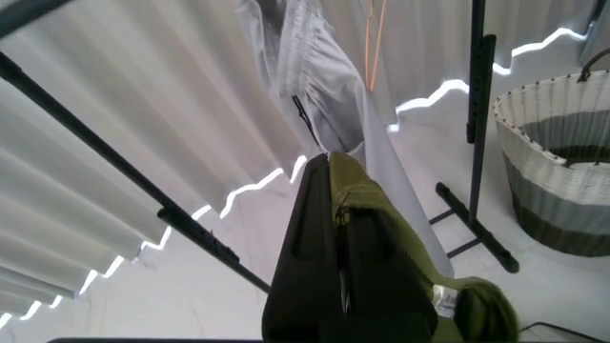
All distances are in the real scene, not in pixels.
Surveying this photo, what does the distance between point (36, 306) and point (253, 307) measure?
4.278 feet

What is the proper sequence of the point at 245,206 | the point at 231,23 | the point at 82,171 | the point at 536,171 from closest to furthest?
1. the point at 536,171
2. the point at 231,23
3. the point at 82,171
4. the point at 245,206

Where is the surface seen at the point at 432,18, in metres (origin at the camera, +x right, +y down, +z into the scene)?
(0.533, -0.636, 1.255)

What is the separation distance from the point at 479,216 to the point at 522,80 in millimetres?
776

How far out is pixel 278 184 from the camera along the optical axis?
1.565 meters

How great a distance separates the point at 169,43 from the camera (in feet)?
3.403

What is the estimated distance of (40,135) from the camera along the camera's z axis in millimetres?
1114

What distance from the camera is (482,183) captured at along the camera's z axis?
1.194 metres

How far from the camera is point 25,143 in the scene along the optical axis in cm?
110.6

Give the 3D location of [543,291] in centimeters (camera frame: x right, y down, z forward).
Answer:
(73.6, 36.2, 92.9)

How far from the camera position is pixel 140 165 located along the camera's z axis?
1.318m

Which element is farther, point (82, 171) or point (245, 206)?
point (245, 206)

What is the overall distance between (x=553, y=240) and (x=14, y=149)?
1.847 meters

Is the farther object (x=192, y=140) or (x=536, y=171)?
(x=192, y=140)

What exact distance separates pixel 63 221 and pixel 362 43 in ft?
4.925

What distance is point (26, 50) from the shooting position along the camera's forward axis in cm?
91.3

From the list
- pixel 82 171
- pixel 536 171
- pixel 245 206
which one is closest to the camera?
pixel 536 171

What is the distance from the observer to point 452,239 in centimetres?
111.7

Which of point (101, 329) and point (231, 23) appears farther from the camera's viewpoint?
point (101, 329)

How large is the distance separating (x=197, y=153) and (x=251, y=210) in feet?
1.239

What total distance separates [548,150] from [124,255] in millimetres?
1904

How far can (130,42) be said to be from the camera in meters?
1.001

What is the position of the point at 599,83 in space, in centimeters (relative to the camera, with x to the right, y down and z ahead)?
(78.0, -23.6, 80.1)
